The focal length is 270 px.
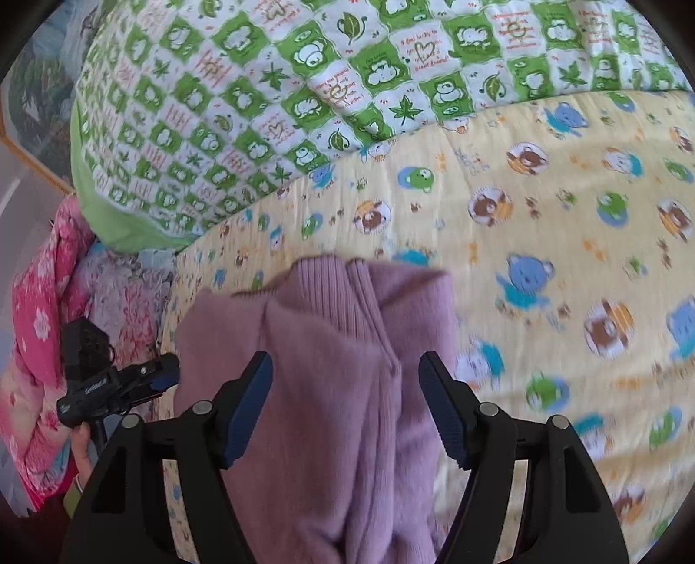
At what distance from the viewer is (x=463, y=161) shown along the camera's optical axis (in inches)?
6.75

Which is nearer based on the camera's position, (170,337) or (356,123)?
(356,123)

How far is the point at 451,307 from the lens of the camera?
0.15 meters

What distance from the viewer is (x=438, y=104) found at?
0.18 m

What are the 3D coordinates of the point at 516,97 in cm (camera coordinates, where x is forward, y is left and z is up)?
(14.3, -14.8, 16.4)

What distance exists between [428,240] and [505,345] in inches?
3.47

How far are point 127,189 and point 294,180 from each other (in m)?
0.30

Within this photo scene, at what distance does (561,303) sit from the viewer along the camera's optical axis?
11.3cm

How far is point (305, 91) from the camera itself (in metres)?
0.19

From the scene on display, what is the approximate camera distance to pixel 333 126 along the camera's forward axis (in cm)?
22.3

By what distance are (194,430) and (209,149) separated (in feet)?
1.01

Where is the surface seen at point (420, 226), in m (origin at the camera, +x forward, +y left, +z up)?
(0.184, -0.057, 0.047)

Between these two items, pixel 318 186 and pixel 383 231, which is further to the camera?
pixel 318 186

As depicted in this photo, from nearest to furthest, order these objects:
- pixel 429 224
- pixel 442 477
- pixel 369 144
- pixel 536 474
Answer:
pixel 536 474
pixel 442 477
pixel 429 224
pixel 369 144

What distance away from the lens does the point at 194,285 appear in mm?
412

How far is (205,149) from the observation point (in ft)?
0.84

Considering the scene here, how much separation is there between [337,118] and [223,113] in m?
0.12

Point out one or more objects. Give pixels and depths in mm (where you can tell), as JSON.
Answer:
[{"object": "pink floral blanket", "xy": [39, 329]}, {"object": "green-and-white patterned quilt", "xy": [282, 96], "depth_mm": 193}]
